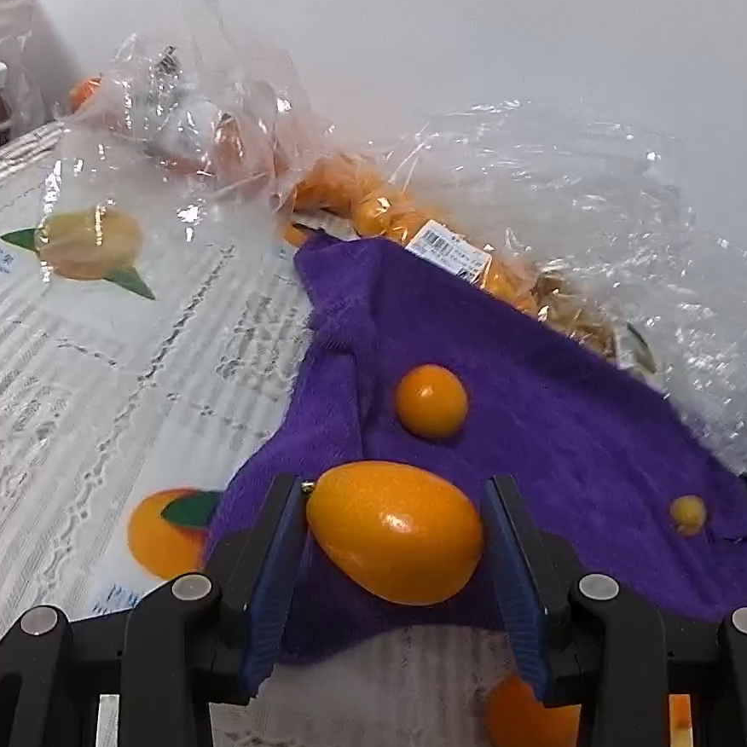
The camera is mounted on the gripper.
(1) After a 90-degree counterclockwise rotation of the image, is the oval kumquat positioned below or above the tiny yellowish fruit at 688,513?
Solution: Below
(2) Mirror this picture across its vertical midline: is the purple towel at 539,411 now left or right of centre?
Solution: Left
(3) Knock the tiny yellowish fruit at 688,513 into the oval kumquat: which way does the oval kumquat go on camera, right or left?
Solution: Left
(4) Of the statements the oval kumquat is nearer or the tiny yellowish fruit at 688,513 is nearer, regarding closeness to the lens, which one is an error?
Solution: The tiny yellowish fruit is nearer
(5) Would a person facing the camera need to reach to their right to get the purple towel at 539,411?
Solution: No
